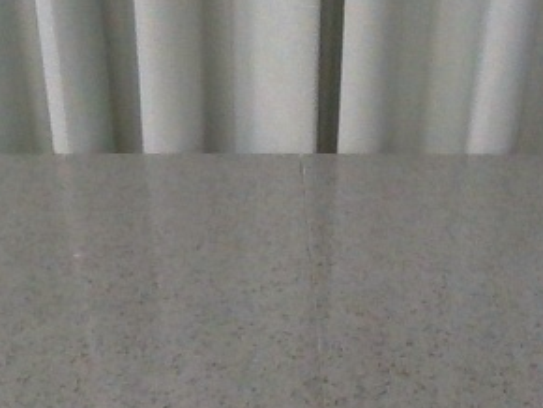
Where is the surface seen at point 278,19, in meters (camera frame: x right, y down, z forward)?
(0.005, -0.156, 0.661)

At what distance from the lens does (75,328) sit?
16.22 inches

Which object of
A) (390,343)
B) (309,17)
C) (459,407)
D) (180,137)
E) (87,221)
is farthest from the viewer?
(180,137)

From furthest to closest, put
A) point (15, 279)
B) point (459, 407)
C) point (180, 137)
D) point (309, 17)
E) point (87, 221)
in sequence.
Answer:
point (180, 137)
point (309, 17)
point (87, 221)
point (15, 279)
point (459, 407)

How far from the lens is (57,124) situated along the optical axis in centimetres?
69.0

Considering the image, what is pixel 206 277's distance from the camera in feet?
1.54

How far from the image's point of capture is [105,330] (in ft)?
1.35

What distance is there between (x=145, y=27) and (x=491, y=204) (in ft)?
1.08

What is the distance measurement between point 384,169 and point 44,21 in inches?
12.49

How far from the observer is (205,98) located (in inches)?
27.99

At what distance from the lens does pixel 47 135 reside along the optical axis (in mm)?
745

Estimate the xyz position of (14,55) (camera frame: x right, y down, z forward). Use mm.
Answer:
(-241, -138, 705)

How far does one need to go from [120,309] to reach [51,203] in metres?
0.18

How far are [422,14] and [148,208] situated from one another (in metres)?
0.30

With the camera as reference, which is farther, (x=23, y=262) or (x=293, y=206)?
(x=293, y=206)

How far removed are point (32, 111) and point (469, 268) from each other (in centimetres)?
45.7

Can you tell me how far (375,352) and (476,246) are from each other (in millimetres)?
156

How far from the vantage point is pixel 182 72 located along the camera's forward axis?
26.99 inches

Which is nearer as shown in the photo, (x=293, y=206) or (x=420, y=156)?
(x=293, y=206)

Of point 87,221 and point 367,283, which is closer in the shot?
point 367,283

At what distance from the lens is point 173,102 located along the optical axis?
2.272ft

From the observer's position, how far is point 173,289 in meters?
0.46

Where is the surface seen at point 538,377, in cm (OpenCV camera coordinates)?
(13.7, 8.9, 38.1)
